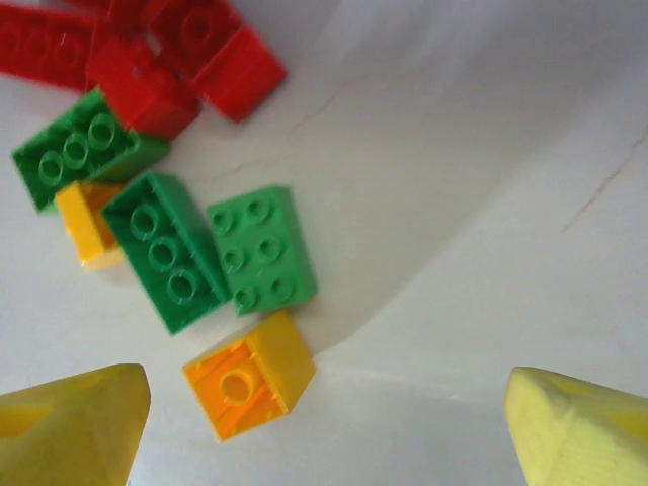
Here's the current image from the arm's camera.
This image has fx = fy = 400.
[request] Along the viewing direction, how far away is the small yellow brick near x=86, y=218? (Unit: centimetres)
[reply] It's about 16.3 centimetres away.
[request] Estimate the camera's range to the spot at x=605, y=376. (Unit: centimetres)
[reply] The spot at x=605, y=376 sits about 14.9 centimetres away.
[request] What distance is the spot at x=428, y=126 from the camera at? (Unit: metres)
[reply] Roughly 0.156 metres from the viewpoint.
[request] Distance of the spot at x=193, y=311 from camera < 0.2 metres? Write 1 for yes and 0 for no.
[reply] 1
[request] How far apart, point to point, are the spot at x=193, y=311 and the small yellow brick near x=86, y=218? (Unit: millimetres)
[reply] 58 millimetres
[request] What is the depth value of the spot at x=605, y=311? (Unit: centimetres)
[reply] 14.7 centimetres.
